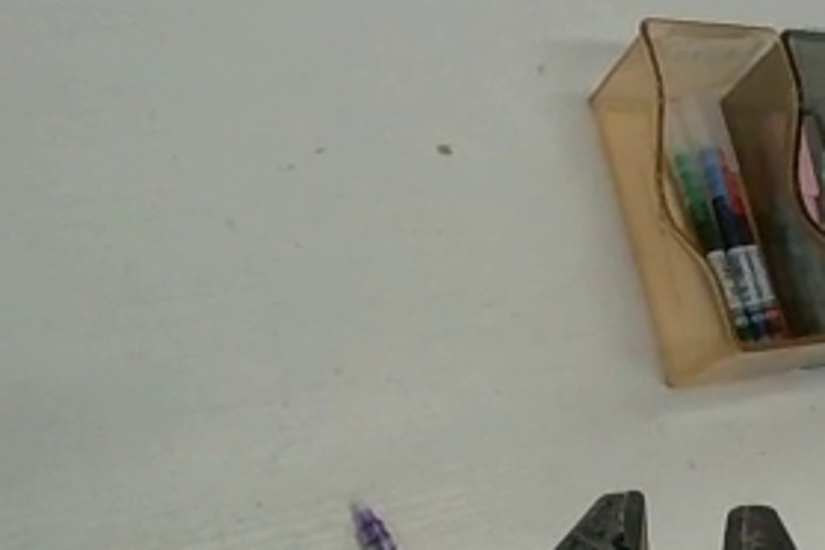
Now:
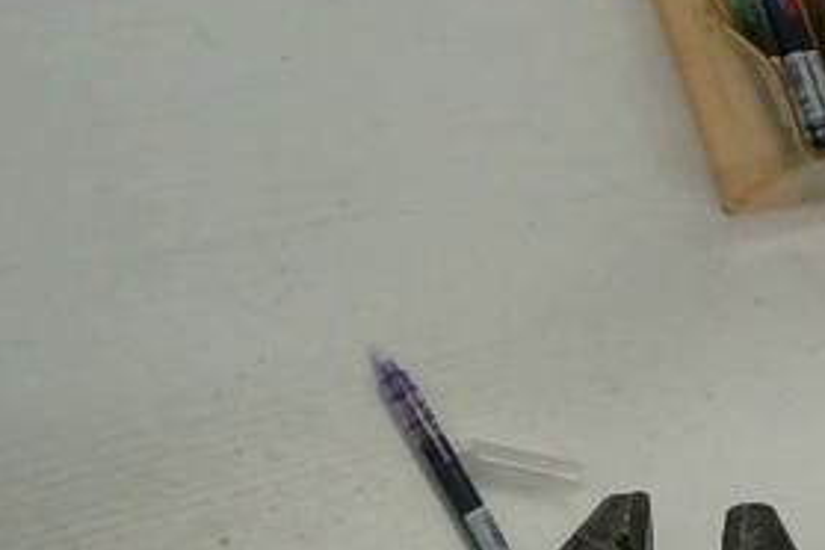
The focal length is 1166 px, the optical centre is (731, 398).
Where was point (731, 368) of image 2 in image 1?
[665, 523]
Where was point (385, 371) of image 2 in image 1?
[364, 518]
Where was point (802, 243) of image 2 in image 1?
[735, 414]
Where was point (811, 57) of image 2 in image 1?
[752, 251]
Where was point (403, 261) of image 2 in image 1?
[386, 422]
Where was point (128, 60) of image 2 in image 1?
[166, 244]
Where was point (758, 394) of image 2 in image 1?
[687, 547]
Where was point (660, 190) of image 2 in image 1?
[613, 365]
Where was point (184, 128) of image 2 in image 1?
[208, 303]
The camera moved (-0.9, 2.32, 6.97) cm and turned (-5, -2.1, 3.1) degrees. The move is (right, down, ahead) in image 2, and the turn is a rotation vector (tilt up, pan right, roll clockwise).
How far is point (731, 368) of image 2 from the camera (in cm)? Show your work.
Match in image 1: (665, 523)
Lens distortion: small
With the camera's turn undone = (665, 523) rotated by (5, 2.1, -3.1) degrees = (712, 423)
Shift in y = 423 - 368 = 55 px
Pixels from centre = 423 - 398 = 25 px
Depth = (focal length * move down - pixels from centre * move ahead) / shift = (1166 * 2.32 - 25 * 6.97) / 55 = (2705.12 - 174.25) / 55 = 2530.87 / 55 = 46.0 cm
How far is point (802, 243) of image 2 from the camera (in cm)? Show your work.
Match in image 1: (735, 414)
Lens distortion: small
With the camera's turn undone = (735, 414) rotated by (5, 2.1, -3.1) degrees = (776, 311)
Shift in y = 311 - 243 = 68 px
Pixels from centre = 311 - 398 = -87 px
Depth = (focal length * move down - pixels from centre * move ahead) / shift = (1166 * 2.32 - (-87) * 6.97) / 68 = (2705.12 - (-606.39)) / 68 = 3311.51 / 68 = 48.7 cm
